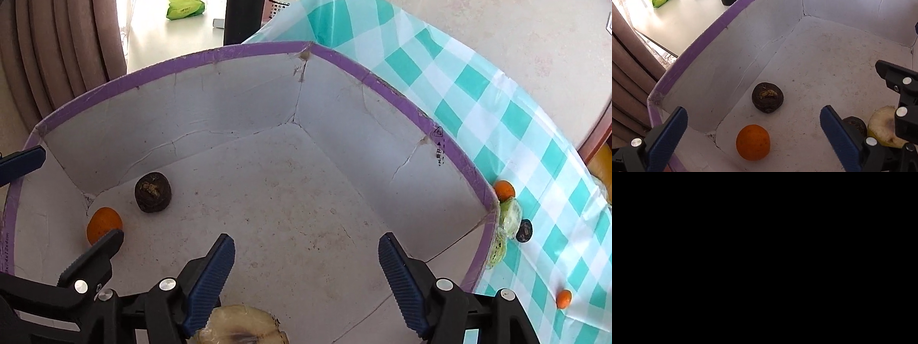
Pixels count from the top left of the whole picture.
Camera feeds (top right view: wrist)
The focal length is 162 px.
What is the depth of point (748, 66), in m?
0.23
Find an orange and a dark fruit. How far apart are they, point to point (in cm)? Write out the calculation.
Orange: at (753, 142), depth: about 15.3 cm
Dark fruit: at (767, 97), depth: about 19.8 cm
Gap in the image plane: about 4.3 cm
Depth gap = 19.8 - 15.3 = 4.5 cm
Straight-line distance = sqrt(gap in the image plane^2 + depth gap^2) = sqrt(4.3^2 + 4.5^2) = 6.2 cm
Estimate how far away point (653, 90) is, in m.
0.12
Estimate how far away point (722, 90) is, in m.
0.20
